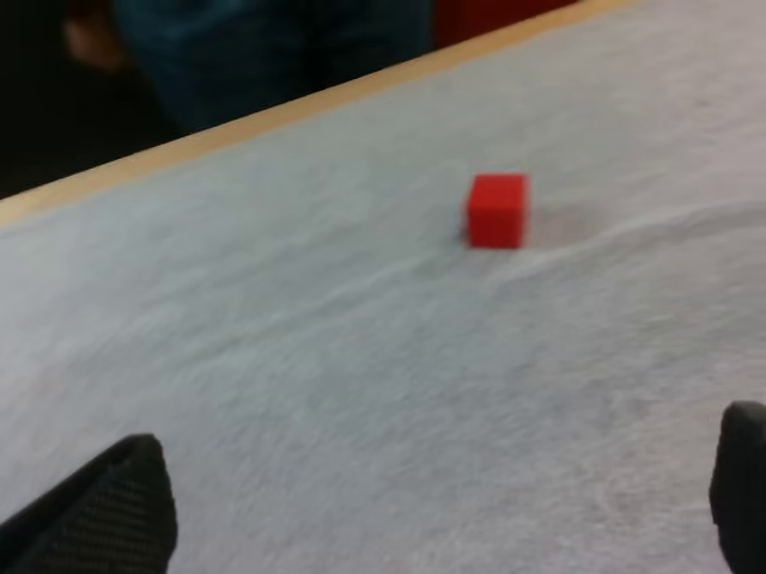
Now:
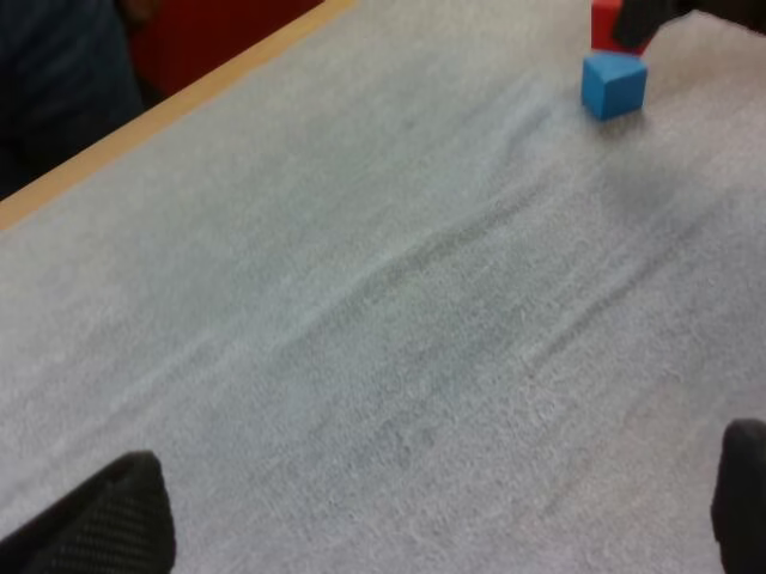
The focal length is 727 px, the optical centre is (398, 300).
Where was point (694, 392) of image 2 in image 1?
out of view
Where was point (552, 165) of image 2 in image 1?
out of view
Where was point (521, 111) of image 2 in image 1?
out of view
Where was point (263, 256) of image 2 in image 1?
hidden
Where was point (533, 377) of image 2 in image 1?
out of view
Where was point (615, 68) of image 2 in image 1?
out of view
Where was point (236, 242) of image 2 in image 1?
hidden
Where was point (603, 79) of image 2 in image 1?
out of view
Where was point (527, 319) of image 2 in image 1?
out of view
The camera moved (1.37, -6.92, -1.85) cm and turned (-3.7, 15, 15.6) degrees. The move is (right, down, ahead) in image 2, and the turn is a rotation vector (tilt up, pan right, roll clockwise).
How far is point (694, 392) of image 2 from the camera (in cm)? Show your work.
Same point in image 1: out of view, so can't triangulate
Depth ≈ 44.2 cm
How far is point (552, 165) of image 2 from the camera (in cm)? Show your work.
Same point in image 1: out of view, so can't triangulate
Depth ≈ 57.1 cm
